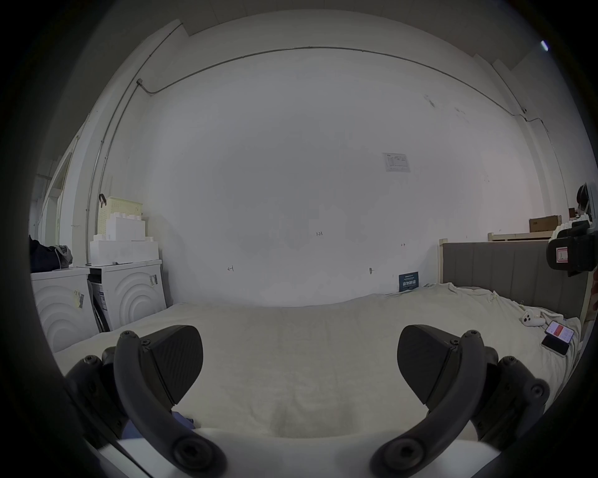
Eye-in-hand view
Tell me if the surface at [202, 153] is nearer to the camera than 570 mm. Nope.
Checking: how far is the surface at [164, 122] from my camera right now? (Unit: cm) Around 126.9 cm.
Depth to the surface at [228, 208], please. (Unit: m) Around 1.207 m.
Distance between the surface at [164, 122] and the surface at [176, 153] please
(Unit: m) Around 0.599 m.
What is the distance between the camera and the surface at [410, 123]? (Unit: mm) Around 1165 mm.
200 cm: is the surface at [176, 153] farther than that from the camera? Nope.
